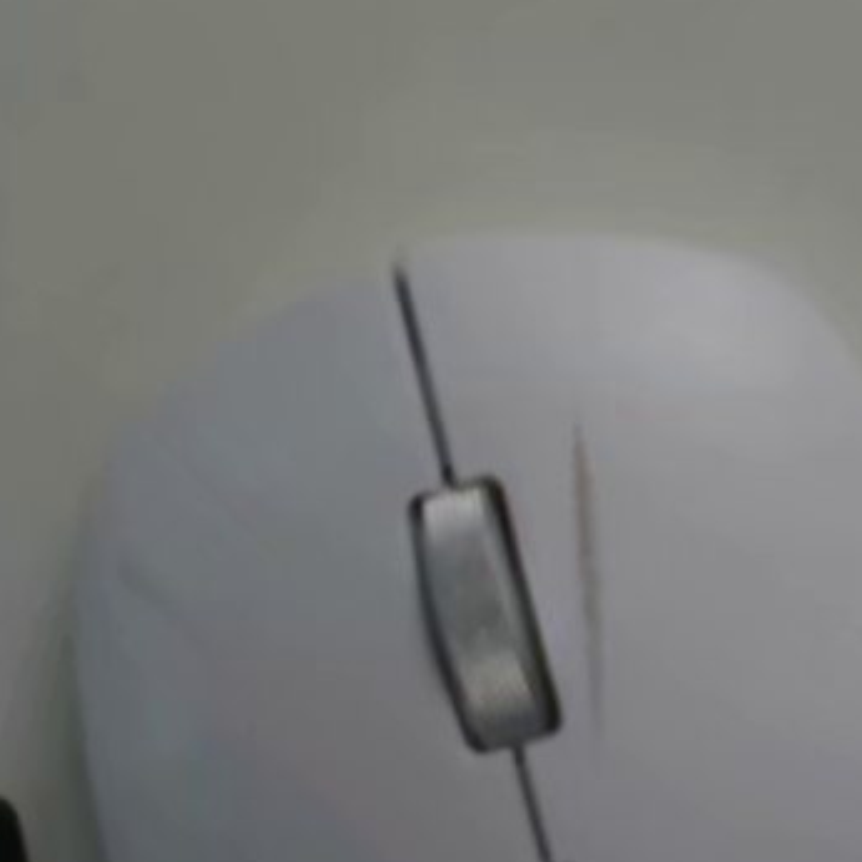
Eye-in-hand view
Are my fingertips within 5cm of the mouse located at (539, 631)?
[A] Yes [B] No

[A]

